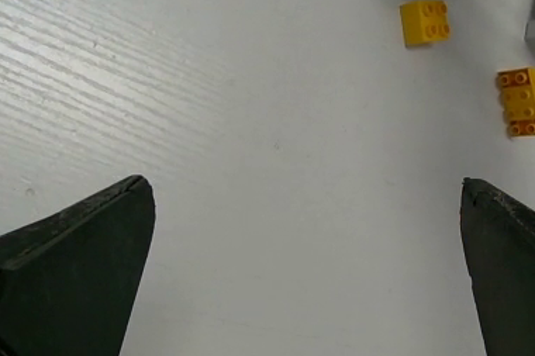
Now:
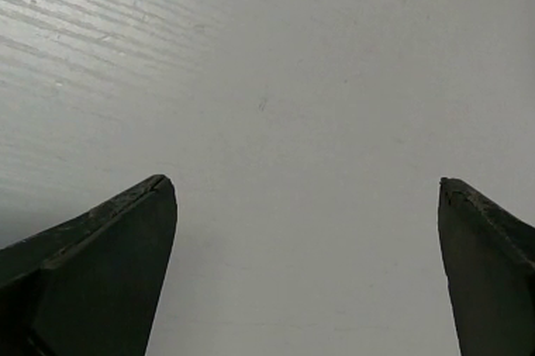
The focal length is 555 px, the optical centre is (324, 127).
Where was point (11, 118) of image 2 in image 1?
[92, 140]
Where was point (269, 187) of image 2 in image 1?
[282, 213]
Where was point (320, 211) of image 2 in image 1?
[323, 237]
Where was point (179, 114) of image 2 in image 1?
[213, 147]
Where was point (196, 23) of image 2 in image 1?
[228, 77]
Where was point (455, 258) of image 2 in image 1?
on the gripper
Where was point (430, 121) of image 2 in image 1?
[417, 169]
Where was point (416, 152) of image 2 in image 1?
[405, 195]
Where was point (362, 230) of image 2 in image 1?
[359, 257]
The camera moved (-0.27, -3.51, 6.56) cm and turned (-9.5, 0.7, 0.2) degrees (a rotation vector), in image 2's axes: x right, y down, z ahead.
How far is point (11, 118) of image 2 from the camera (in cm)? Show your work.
Same point in image 1: (92, 140)
Lens distortion: small
Without the rotation = (92, 140) rotated by (9.5, -0.7, -0.2) degrees = (82, 48)
Shift in x = 82 − 11 = 71 px
Pixels from centre = 82 − 324 = -242 px
Depth = (focal length × move right − pixels from centre × move ahead) ÷ shift = (555 × (-0.27) − (-242) × 6.56) ÷ 71 = (-149.85 − (-1587.52)) ÷ 71 = 1437.67 ÷ 71 = 20.2 cm
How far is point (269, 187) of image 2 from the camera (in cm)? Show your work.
Same point in image 1: (282, 213)
Lens distortion: small
Without the rotation = (282, 213) rotated by (9.5, -0.7, -0.2) degrees = (276, 120)
Shift in y = 120 − 187 = -67 px
Pixels from centre = 120 − 127 = -7 px
Depth = (focal length × move down − pixels from centre × move ahead) ÷ shift = (555 × (-3.51) − (-7) × 6.56) ÷ (-67) = (-1948.05 − (-45.92)) ÷ (-67) = -1902.13 ÷ (-67) = 28.4 cm
